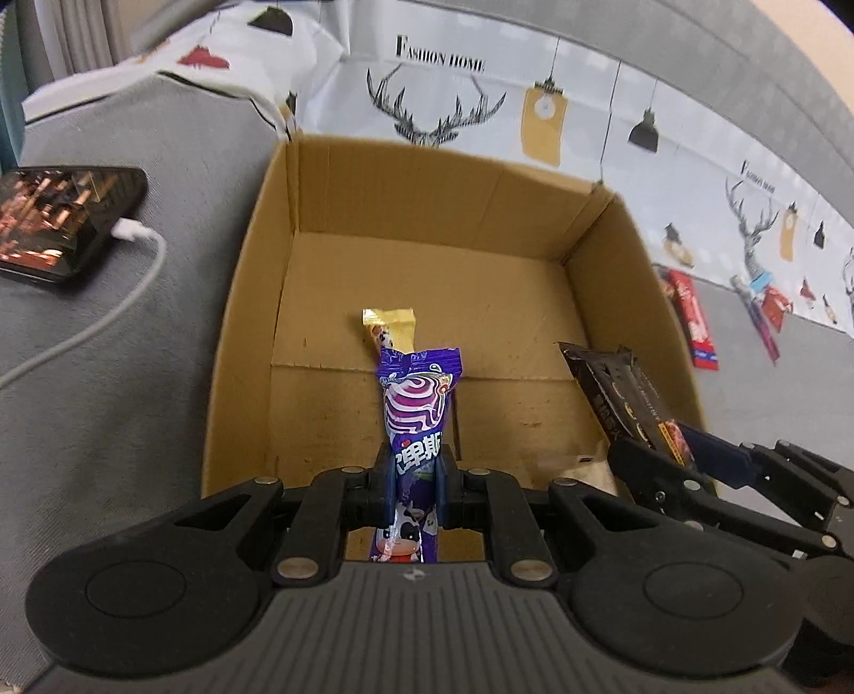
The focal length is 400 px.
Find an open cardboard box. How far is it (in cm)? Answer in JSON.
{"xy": [251, 299], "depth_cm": 21.1}
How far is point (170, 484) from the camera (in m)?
0.157
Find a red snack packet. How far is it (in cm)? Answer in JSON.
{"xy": [694, 321], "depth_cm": 40.5}
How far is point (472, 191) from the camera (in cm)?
30.0
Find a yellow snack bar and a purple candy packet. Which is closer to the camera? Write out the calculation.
Yellow snack bar: at (390, 329), depth ≈ 27.6 cm
Purple candy packet: at (419, 411), depth ≈ 14.7 cm
Compare the depths: 14.7 < 27.6
Closer: purple candy packet
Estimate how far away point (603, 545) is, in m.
0.062
